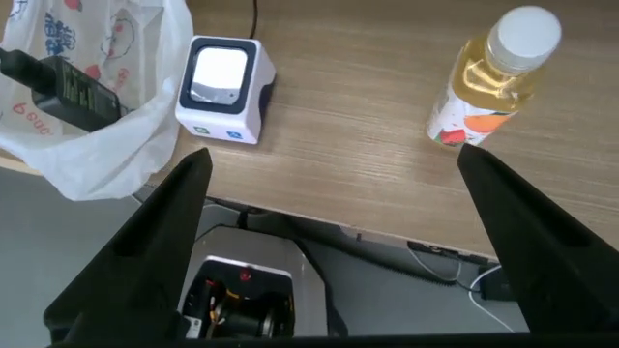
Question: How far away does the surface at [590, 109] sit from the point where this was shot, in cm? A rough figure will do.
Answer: It's about 36cm away.

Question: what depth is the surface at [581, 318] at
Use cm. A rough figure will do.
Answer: Estimated at 6cm.

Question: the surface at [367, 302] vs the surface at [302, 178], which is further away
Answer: The surface at [367, 302] is further.

